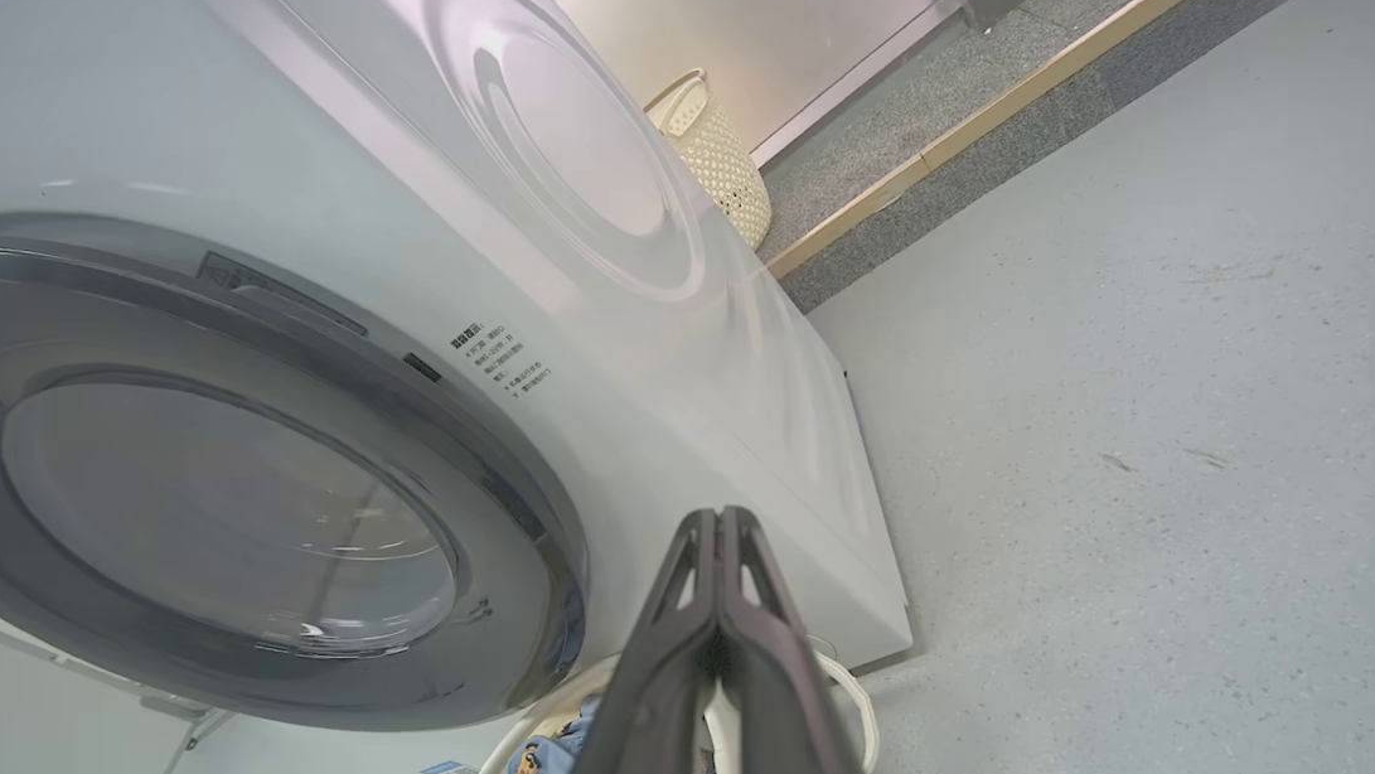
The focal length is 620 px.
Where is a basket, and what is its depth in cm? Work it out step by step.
Location: (687, 114)
Endpoints: (670, 86), (769, 218)
Size in pixels = √((769 − 670)² + (218 − 86)²) = 165 px
Physical size ≈ 25.4 cm
Distance = focal length × physical size ÷ size in pixels = 620 × 25.4 ÷ 165 = 95.4 cm
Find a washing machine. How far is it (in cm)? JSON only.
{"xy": [367, 340], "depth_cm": 32.6}
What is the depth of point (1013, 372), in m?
0.724
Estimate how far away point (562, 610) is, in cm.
43.7
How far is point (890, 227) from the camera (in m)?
0.993
